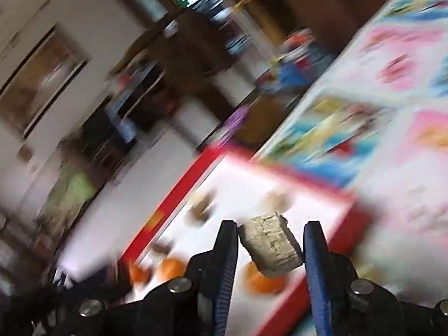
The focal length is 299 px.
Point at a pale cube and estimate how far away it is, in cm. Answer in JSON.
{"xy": [271, 244], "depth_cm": 11.7}
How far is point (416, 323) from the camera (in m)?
0.066
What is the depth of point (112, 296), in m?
0.152
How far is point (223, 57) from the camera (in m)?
3.732
